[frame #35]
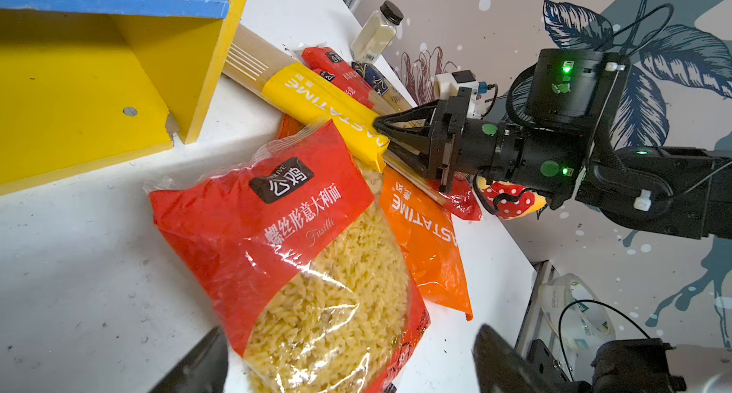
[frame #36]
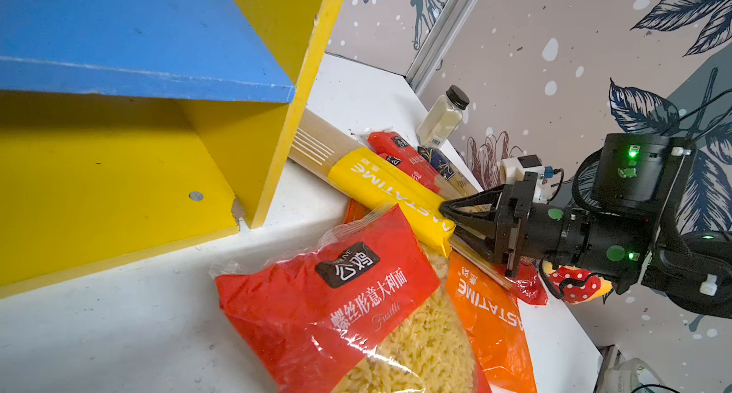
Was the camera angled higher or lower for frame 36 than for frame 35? higher
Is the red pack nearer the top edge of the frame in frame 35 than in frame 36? yes
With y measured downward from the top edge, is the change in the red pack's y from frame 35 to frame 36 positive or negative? positive
